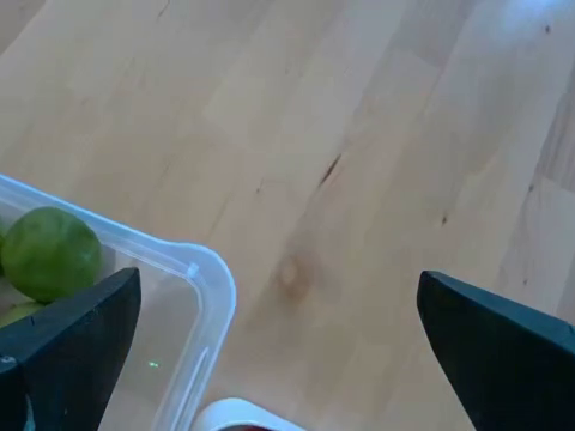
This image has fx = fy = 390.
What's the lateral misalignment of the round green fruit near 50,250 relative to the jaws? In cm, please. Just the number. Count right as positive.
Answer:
-9.9
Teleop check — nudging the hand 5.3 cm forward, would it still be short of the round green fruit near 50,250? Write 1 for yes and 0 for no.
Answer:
1
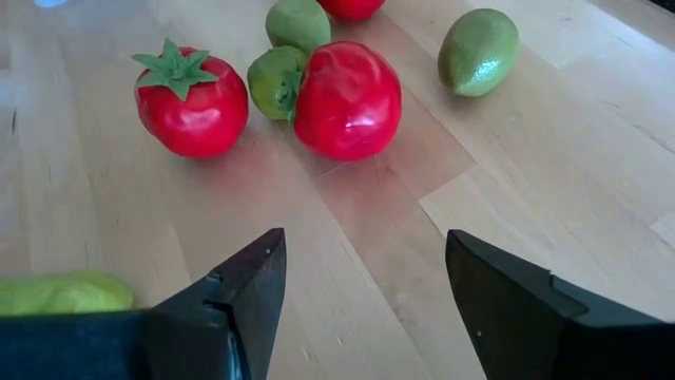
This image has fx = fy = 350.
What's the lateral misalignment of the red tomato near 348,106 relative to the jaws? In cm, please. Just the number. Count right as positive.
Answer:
-0.5
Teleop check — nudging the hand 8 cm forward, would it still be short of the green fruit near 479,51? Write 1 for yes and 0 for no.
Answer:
1
